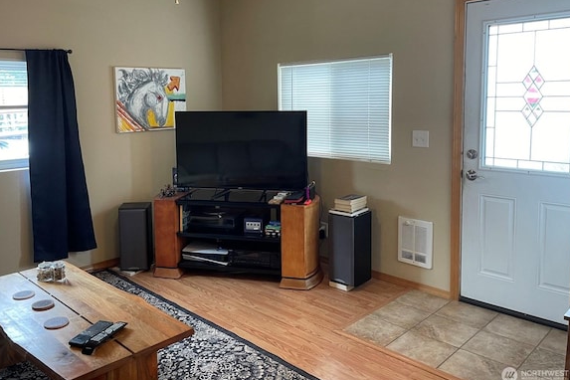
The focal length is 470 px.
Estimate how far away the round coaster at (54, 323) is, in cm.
219.9
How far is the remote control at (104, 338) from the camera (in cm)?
202.5
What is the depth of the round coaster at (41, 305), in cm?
238.7
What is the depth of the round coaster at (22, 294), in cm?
252.0
